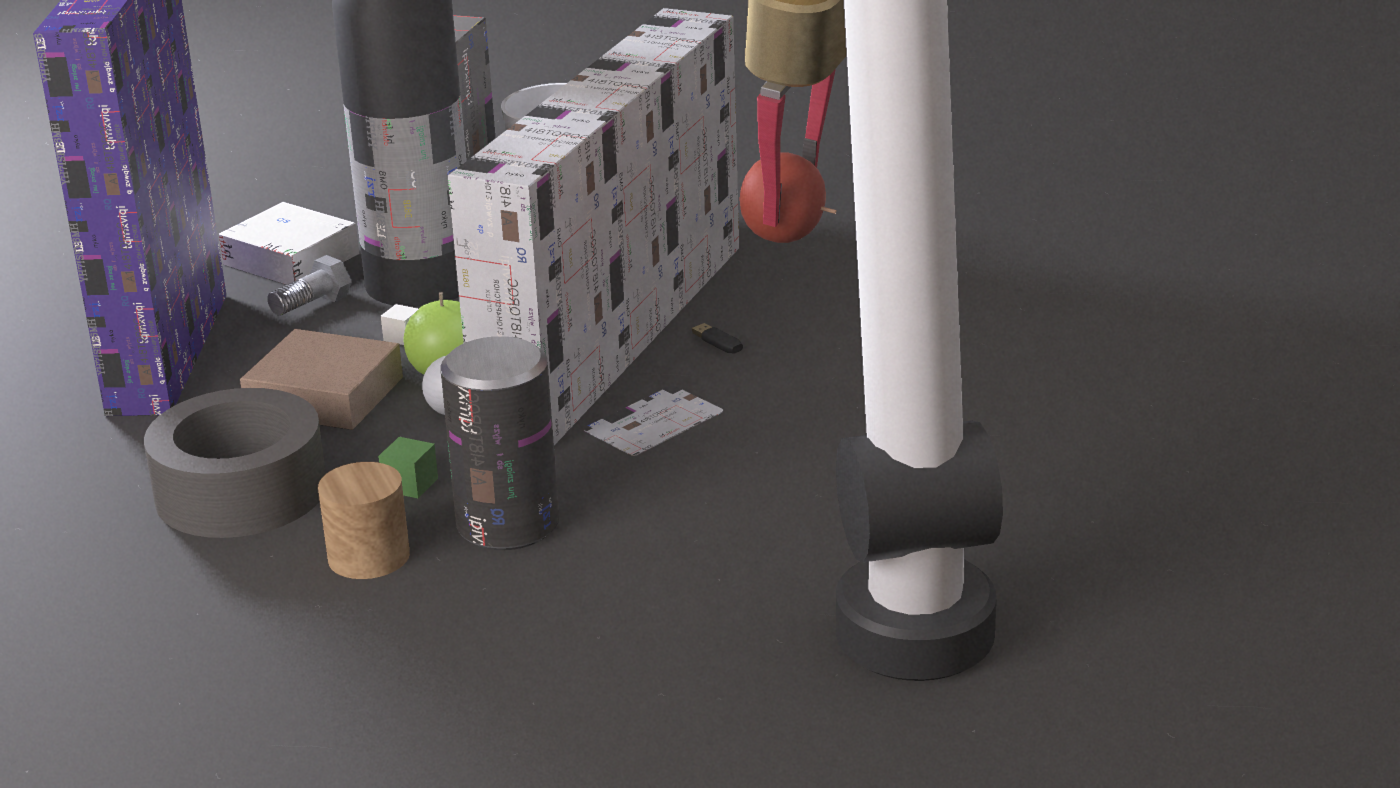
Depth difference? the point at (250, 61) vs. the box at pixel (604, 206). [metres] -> ~0.68 m.
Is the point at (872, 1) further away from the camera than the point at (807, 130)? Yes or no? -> No.
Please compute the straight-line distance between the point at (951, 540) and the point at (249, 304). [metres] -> ~0.71 m.
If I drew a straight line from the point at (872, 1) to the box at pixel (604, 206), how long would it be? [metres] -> ~0.41 m.
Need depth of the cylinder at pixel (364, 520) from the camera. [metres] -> ~1.34 m.
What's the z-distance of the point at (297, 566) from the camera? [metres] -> ~1.37 m.
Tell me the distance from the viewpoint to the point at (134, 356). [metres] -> ~1.52 m.
